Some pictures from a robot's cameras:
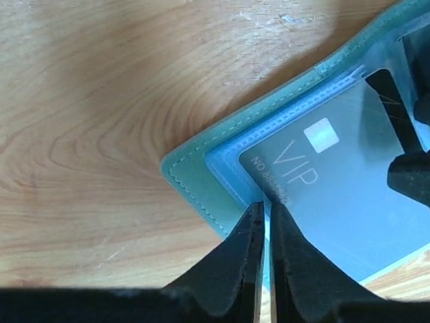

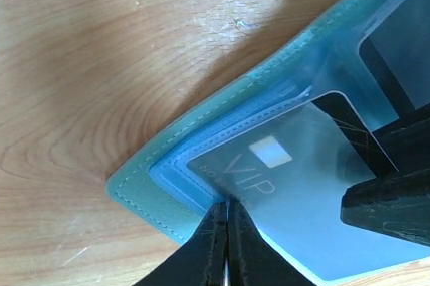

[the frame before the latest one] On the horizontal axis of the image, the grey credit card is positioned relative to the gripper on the right.
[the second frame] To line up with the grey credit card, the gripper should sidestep right.
